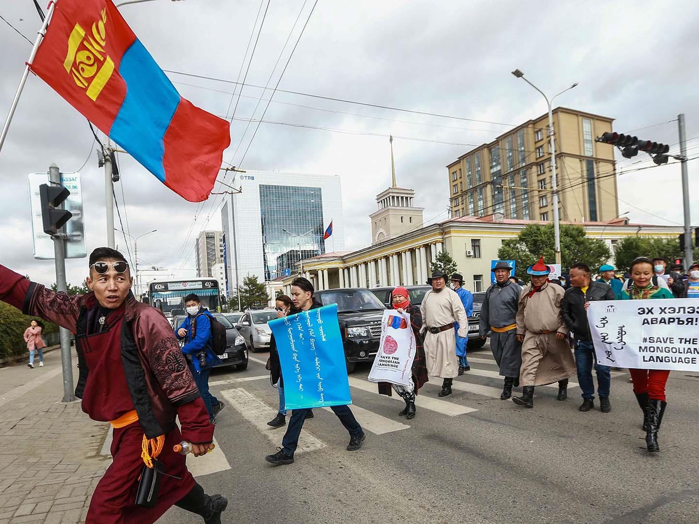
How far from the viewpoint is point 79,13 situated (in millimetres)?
3716

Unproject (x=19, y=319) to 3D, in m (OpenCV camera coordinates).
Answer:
(-12.96, 2.25, 18.38)

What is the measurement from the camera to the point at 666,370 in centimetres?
460

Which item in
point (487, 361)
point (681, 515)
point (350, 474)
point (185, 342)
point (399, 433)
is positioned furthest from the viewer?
point (487, 361)

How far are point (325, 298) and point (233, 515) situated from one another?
306 inches

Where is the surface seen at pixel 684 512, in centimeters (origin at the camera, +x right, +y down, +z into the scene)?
(225, 168, 321)

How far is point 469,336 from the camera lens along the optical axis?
12.0 metres

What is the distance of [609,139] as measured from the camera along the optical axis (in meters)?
13.5

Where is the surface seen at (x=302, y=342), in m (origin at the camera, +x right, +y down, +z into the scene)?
(-0.49, 0.84, 4.89)

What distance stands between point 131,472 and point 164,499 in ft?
0.93

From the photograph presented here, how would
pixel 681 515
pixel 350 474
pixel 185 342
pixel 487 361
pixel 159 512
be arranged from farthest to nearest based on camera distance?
pixel 487 361 > pixel 185 342 > pixel 350 474 > pixel 681 515 > pixel 159 512

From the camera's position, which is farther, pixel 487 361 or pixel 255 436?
pixel 487 361

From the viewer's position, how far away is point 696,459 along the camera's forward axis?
408cm

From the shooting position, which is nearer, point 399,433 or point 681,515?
point 681,515

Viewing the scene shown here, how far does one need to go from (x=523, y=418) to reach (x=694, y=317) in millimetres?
2109

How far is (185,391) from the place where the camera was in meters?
2.49

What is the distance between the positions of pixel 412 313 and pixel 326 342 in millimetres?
1833

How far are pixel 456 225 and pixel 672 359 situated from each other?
1813 inches

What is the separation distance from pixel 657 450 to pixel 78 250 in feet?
28.6

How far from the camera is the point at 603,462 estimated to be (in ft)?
13.6

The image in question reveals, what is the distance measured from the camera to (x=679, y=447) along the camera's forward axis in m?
4.40

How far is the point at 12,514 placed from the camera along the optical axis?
146 inches

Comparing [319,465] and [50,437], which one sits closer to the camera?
[319,465]
